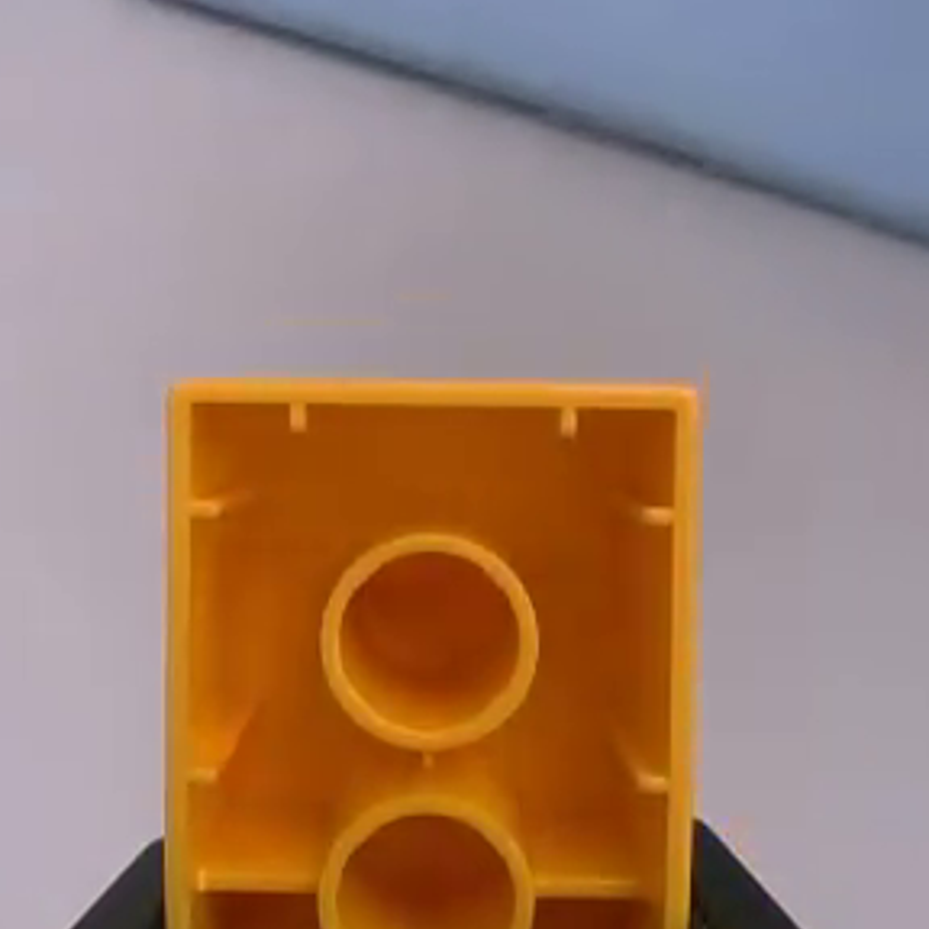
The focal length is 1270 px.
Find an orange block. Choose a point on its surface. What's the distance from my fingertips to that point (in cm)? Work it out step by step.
Where the fingertips would meet: at (427, 898), depth ≈ 9.5 cm
Orange block: at (437, 782), depth ≈ 8.4 cm
Forward = object depth - fingertip depth = 8.4 - 9.5 = -1.1 cm
Right of the fingertips ≈ 0.1 cm
Down from the fingertips ≈ -1.2 cm
Distance = √(forward² + right² + down²) = √((-1.1)² + 0.1² + (-1.2)²) = 1.6 cm
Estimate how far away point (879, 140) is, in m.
0.499
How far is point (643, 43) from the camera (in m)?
0.512
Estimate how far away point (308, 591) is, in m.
0.089
